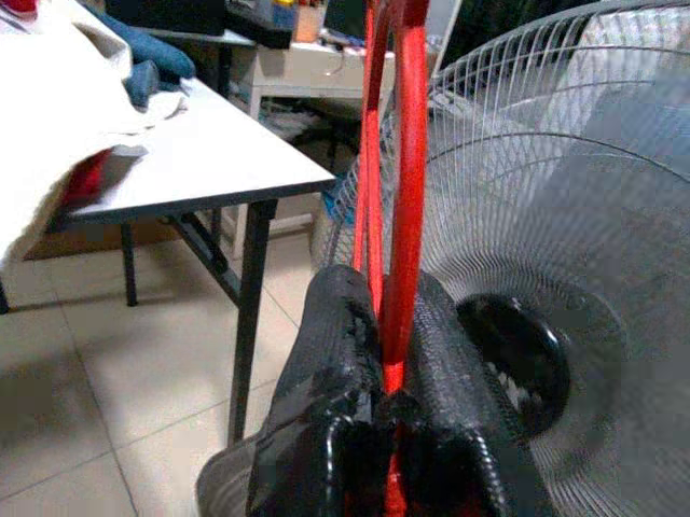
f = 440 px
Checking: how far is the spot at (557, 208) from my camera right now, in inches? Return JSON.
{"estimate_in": 7.1}
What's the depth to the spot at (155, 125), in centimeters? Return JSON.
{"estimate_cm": 51.6}
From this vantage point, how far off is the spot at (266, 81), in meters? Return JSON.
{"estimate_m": 1.130}
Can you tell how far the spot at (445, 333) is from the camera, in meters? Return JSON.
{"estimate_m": 0.066}
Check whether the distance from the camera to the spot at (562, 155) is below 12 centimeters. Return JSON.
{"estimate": false}
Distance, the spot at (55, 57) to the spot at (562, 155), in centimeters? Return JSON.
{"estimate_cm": 41.0}
